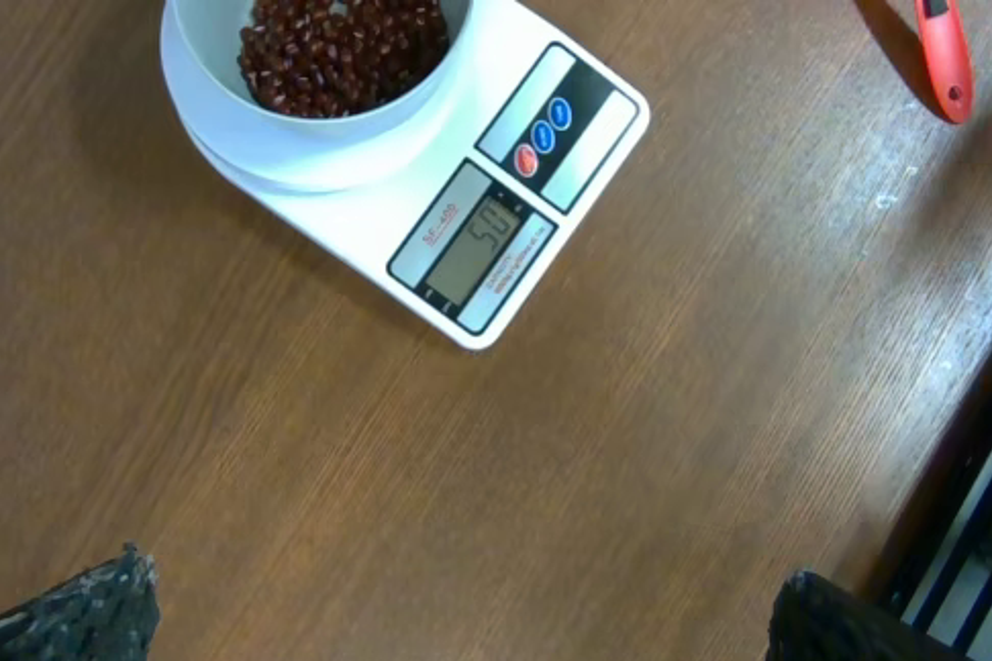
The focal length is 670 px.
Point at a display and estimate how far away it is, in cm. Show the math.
Pixel: (484, 235)
Edge pixels: (441, 295), (504, 207)
Size in the image = √((504 - 441)² + (295 - 207)²) = 108 px
Physical size ≈ 5.2 cm
Depth = focal length × physical size / size in the image = 670 × 5.2 / 108 = 32.3 cm
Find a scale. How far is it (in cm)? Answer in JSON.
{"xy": [454, 211], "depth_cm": 31.7}
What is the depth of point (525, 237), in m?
0.320
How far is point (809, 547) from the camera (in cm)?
32.4
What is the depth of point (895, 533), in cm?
32.6
